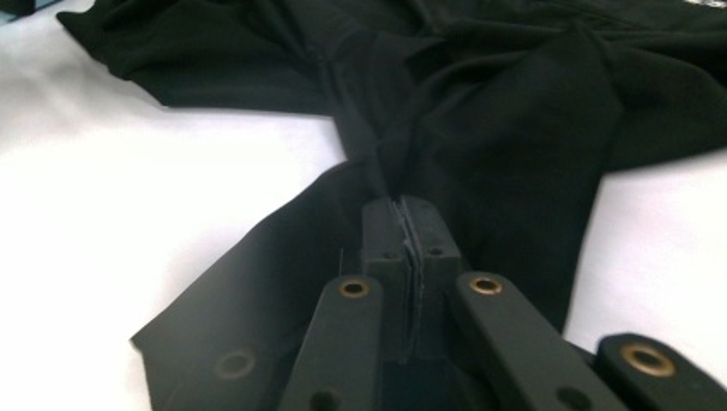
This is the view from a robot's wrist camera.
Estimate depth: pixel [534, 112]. Depth: 16.6cm.
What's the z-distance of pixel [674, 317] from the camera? About 12.9cm.
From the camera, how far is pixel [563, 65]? The camera is 17.8cm from pixel [563, 65].
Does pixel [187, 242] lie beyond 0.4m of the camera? No.
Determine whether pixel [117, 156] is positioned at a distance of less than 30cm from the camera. Yes.
